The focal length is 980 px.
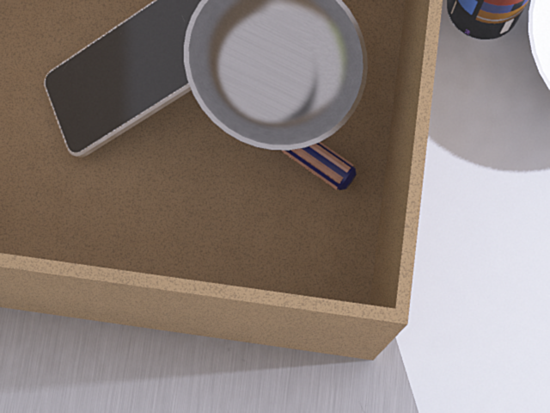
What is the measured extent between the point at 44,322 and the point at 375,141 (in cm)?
25.7

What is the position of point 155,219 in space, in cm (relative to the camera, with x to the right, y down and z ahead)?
(-8.1, 0.9, 67.2)

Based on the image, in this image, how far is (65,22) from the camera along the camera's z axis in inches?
27.92

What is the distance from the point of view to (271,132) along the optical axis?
0.615 meters

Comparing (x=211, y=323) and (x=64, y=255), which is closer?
(x=211, y=323)

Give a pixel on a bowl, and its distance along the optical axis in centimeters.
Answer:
(276,68), 63.0 centimeters

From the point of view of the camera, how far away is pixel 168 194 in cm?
67.7

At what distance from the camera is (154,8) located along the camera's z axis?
2.160ft

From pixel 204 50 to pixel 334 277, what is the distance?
6.88 inches

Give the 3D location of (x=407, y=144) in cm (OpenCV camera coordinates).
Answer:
(7.3, -3.4, 54.5)

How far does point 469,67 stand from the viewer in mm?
705

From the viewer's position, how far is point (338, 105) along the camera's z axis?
0.621 metres

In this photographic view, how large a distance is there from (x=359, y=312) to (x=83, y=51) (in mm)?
303

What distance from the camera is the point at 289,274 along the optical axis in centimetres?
66.3

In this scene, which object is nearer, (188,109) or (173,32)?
(173,32)

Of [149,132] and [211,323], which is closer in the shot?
[211,323]

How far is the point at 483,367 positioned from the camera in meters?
0.651

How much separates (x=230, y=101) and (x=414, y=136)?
0.149m
